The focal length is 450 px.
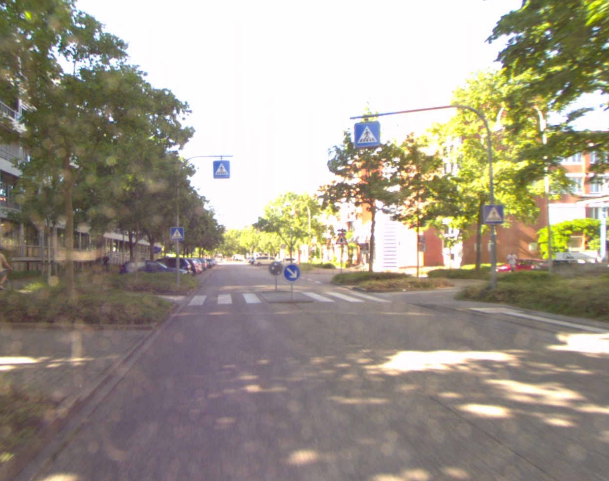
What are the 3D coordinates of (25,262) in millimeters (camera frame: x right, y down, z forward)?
(-24603, 1869, 35689)

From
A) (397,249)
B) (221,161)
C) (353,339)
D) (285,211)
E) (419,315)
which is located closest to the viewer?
(353,339)

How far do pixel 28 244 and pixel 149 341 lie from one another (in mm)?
35020

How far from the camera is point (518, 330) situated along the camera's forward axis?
10.1m

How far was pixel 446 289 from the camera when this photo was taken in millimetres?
19524

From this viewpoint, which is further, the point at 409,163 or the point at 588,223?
the point at 588,223

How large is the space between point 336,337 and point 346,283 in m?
15.8

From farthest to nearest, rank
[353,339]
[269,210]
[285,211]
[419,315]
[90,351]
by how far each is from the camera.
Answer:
[285,211]
[269,210]
[419,315]
[353,339]
[90,351]

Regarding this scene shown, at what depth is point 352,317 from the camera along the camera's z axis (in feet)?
38.1

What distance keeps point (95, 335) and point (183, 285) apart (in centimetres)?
1170

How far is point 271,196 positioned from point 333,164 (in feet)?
106

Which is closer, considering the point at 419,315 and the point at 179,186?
the point at 419,315

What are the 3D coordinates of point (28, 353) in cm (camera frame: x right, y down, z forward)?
(-486, 197, 705)

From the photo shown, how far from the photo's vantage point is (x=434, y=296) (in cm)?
1680

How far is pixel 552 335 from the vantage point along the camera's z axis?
9208 millimetres

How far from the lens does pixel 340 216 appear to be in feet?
218

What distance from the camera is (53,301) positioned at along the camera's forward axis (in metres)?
11.0

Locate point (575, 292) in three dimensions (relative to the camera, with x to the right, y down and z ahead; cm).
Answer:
(634, 130, 1219)

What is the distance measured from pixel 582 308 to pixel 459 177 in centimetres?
1635

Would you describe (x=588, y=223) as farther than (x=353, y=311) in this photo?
Yes

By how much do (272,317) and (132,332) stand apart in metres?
3.58

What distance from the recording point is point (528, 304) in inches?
508

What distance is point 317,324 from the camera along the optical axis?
10.2 metres
